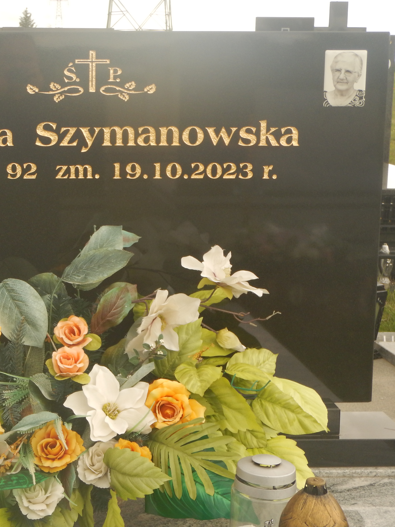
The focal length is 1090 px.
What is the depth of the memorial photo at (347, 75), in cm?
225.8
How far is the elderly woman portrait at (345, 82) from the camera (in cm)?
225.8
